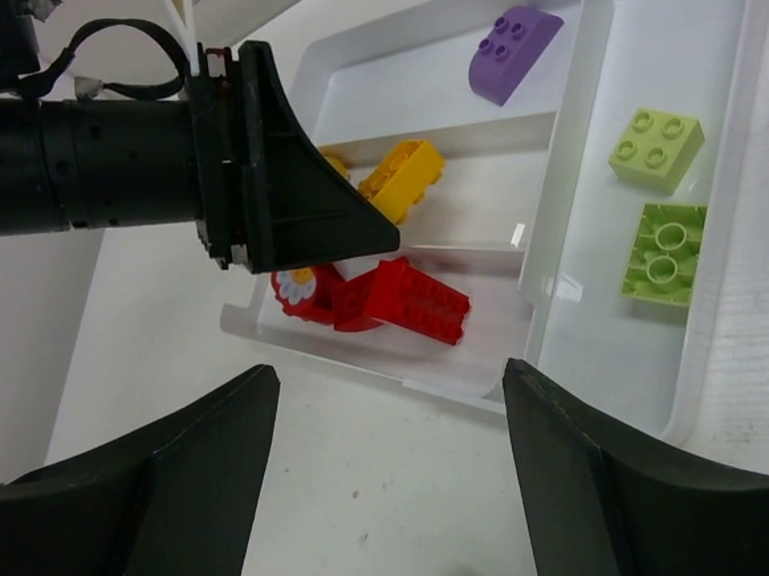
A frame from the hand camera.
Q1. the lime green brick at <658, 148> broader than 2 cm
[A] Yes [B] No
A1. A

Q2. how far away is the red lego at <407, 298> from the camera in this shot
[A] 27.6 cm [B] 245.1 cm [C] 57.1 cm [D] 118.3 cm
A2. A

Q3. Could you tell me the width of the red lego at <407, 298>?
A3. 2.9 cm

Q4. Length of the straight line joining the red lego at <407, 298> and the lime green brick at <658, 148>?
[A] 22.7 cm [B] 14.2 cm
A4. B

